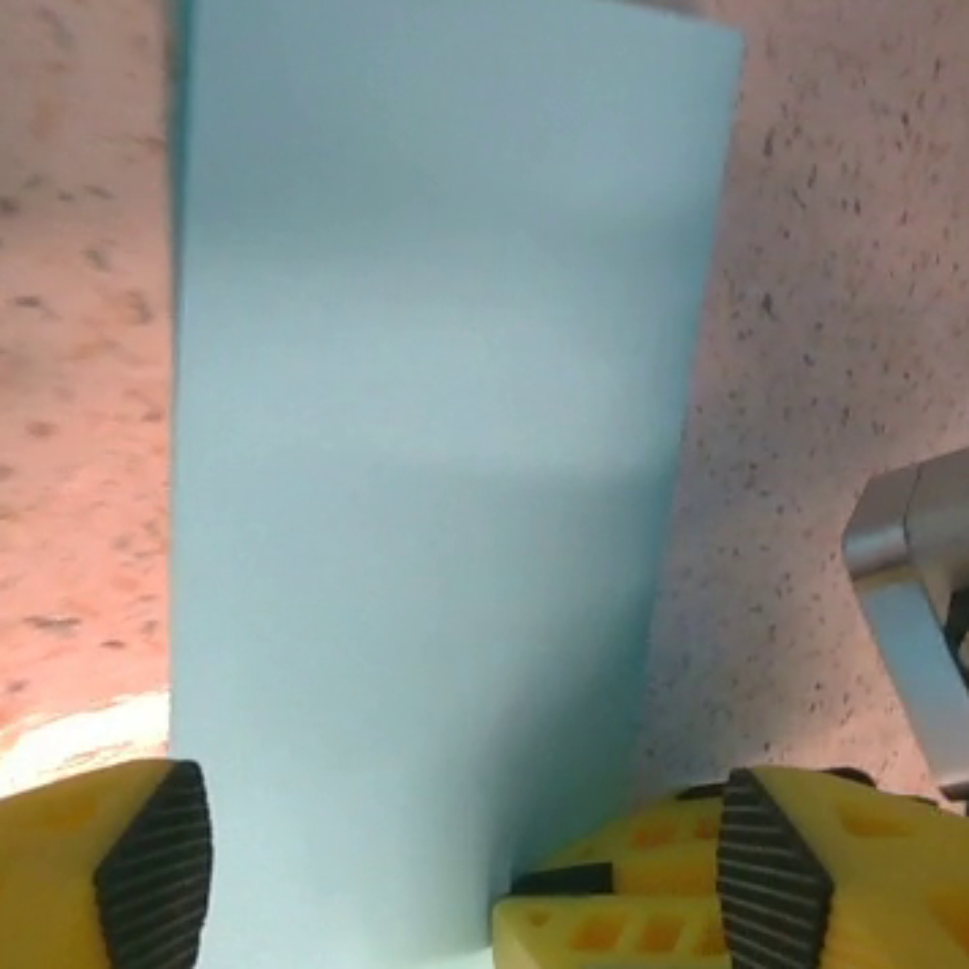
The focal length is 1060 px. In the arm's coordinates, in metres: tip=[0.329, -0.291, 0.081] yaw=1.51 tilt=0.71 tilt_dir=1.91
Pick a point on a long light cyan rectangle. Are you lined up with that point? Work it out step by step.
Long light cyan rectangle: at (423, 455)
Going straight down, the gripper lands at: (148, 583)
Error right in the picture: about 0.047 m
Error up in the picture: about 0.011 m
Picture right, in the arm's axes = (cos(yaw), sin(yaw)) = (cos(1.51), sin(1.51)) = (0.061, 0.998)
Picture up, in the arm's axes = (-sin(yaw), cos(yaw)) = (-0.998, 0.061)
Move = error right * picture right + error up * picture up = 0.047 * (0.061, 0.998) + 0.011 * (-0.998, 0.061) = (-0.008, 0.048) m
Target = tip + move = (0.329, -0.291) + (-0.008, 0.048) = (0.321, -0.243) m
Length of the move = sqrt((-0.008)^2 + 0.048^2) = 0.049 m
Lined up (within 0.02 m)? 0.049 >= 0.02, so no
